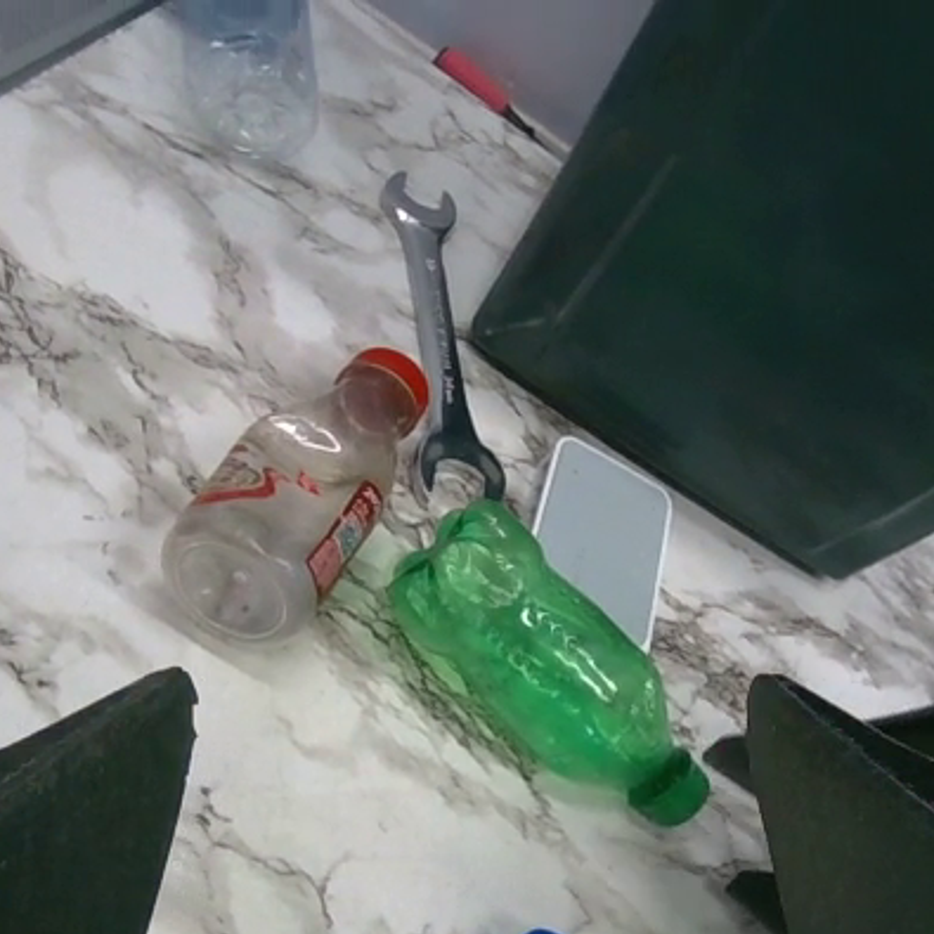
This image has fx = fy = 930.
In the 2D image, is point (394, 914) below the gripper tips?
yes
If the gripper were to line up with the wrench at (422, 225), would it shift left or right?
left
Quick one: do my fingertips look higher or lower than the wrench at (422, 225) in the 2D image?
lower
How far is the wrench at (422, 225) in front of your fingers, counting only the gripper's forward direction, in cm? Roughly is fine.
39 centimetres
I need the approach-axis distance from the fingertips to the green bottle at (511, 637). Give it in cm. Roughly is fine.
13 centimetres
